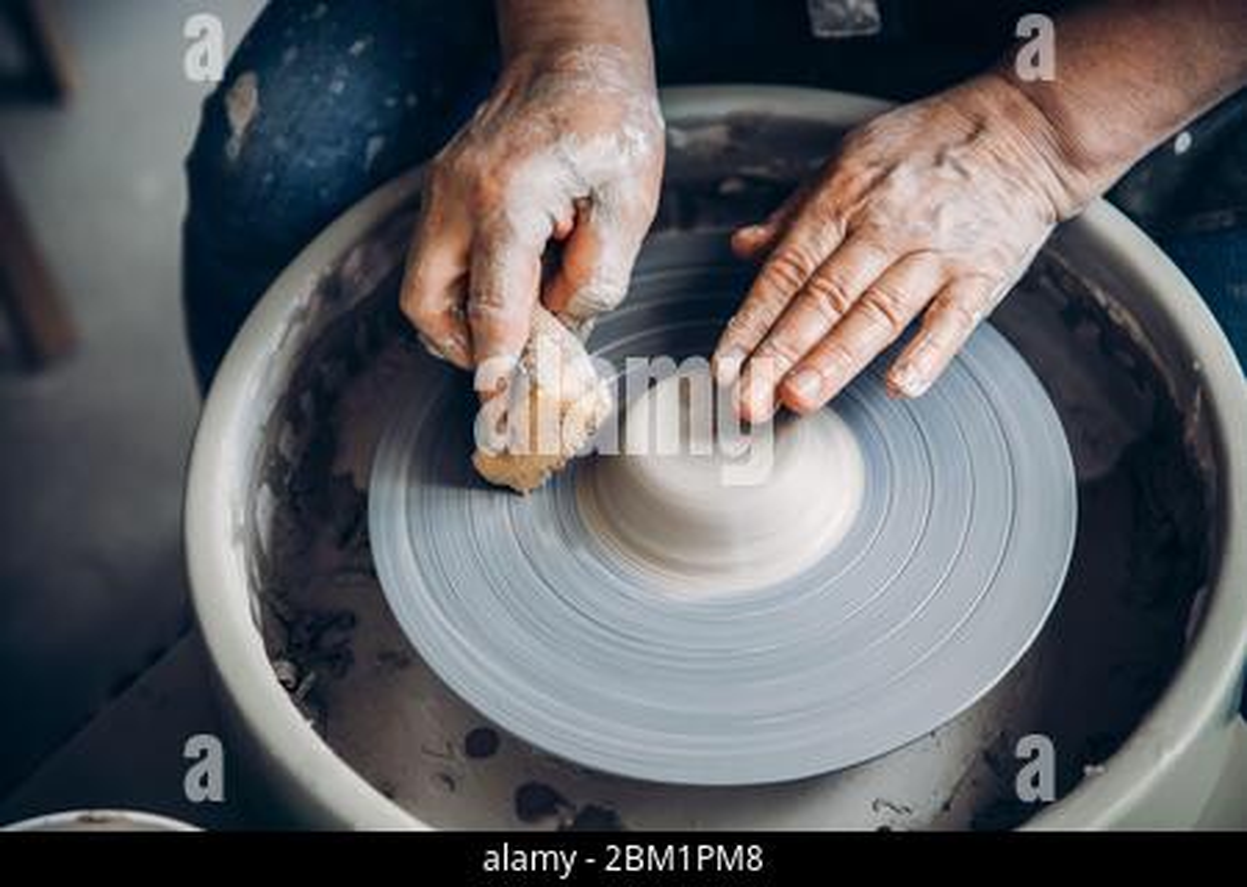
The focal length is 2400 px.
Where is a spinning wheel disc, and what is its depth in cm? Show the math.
Location: (752, 644)
Endpoints: (386, 594), (1068, 544)
Apparent span = √((1068 − 386)² + (594 − 544)²) = 684 px
Real span ≈ 29.5 cm
Distance from the camera = focal length × real span ÷ apparent span = 2400 × 29.5 ÷ 684 = 103.5 cm
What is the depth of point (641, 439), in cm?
105.5
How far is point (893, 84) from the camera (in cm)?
121.2
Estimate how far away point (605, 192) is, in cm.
107.4
